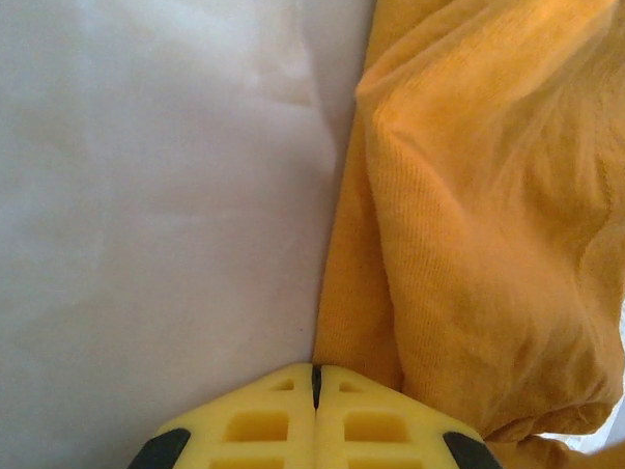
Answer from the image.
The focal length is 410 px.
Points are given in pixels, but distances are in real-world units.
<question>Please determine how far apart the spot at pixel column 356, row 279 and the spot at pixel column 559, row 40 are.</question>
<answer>70 mm</answer>
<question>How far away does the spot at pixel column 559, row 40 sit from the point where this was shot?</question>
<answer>91 mm</answer>
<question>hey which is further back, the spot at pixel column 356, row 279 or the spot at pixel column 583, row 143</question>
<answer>the spot at pixel column 583, row 143</answer>
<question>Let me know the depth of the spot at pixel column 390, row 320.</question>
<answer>89 mm</answer>
